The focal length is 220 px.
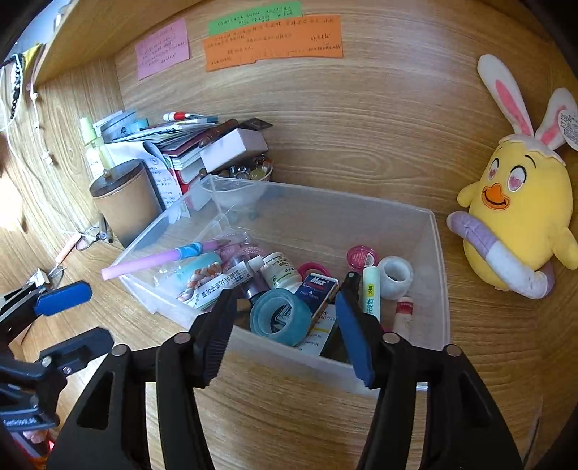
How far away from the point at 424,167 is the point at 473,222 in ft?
0.414

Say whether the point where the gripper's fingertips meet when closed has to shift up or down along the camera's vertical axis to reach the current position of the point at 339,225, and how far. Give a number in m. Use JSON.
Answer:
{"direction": "up", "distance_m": 0.052}

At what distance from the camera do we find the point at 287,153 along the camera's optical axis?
322mm

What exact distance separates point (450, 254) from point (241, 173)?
0.977 ft

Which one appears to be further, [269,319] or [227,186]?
[227,186]

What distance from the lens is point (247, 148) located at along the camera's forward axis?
0.266 meters

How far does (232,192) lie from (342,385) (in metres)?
0.233

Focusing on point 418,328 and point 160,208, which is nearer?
point 418,328

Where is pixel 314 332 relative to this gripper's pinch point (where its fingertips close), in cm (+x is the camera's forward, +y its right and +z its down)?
(1.4, 1.9, 2.6)

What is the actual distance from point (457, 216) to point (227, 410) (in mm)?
291

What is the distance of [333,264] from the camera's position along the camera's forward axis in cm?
23.9

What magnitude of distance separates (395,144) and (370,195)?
8.8 cm

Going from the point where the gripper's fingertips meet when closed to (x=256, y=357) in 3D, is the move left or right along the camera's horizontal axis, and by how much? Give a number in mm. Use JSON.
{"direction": "left", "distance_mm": 23}

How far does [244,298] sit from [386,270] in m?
0.132

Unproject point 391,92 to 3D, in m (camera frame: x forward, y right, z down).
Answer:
(0.210, 0.133, -0.184)

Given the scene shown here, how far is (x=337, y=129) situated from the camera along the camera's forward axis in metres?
0.272

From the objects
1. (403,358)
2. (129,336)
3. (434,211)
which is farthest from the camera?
(434,211)

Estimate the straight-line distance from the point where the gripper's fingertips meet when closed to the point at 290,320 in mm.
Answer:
18

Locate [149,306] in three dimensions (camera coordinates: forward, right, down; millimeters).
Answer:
(197, -142, 69)

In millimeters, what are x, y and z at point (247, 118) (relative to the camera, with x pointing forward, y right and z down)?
(304, -56, -187)

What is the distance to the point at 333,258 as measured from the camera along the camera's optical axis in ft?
0.803

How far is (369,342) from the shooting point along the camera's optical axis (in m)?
0.072

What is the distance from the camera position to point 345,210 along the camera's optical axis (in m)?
0.213

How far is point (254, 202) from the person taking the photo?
255 millimetres

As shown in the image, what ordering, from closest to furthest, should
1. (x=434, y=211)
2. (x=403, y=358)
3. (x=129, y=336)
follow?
(x=403, y=358) < (x=129, y=336) < (x=434, y=211)

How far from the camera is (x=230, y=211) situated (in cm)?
28.5

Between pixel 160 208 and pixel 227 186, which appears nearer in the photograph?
pixel 227 186
